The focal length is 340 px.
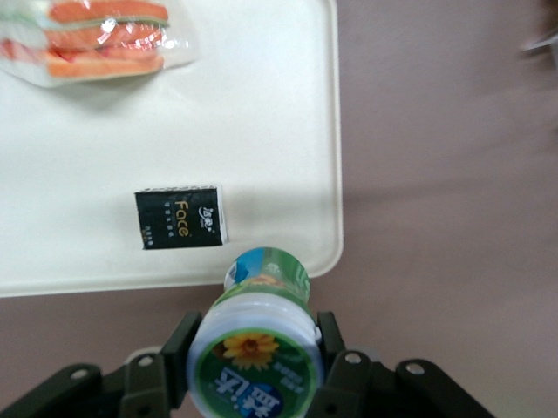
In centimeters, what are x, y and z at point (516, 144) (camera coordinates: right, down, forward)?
(21.7, -6.1, 31.0)

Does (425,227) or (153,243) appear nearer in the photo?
(153,243)

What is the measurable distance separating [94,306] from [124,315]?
3.1 cm

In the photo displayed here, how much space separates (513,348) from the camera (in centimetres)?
36.3

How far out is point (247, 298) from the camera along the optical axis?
0.439 ft

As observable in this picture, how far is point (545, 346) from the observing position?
0.363m

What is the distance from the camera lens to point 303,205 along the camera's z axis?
1.048 ft

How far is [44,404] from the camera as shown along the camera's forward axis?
8.7 cm

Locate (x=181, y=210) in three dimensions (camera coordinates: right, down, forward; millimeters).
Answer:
(-87, 1, 290)

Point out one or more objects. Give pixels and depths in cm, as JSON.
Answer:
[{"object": "green gum", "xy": [258, 348], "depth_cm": 12.3}]

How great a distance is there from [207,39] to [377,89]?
0.154 meters

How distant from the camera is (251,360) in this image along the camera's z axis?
0.124 metres

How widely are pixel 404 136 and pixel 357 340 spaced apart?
21.6 centimetres

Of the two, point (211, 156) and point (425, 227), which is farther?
point (425, 227)

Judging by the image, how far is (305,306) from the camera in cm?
14.2

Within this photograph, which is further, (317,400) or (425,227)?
(425,227)

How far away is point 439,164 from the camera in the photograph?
314 mm

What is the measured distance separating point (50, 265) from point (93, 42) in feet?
0.744
